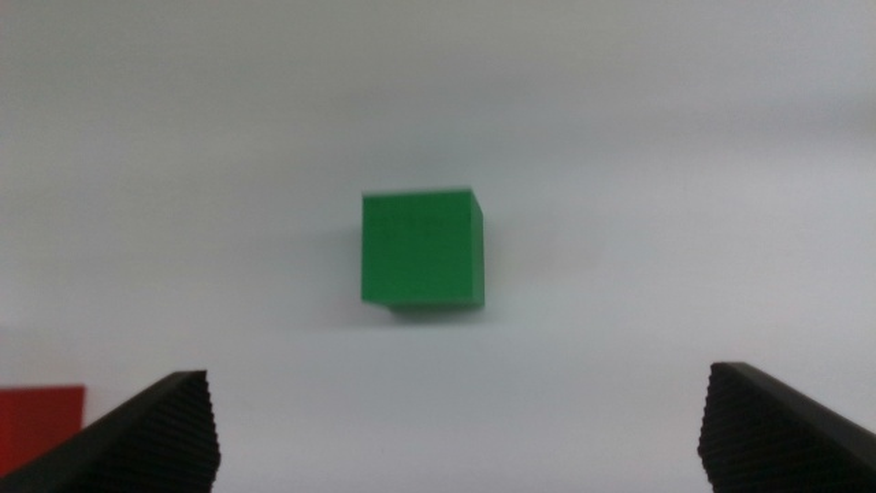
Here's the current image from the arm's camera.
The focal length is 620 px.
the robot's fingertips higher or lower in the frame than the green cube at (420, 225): lower
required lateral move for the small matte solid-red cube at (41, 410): left
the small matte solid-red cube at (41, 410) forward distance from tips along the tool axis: 6.1 inches
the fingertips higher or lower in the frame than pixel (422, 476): higher
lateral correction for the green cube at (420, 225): left: 0.5 inches
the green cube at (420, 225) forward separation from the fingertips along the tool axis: 5.8 inches
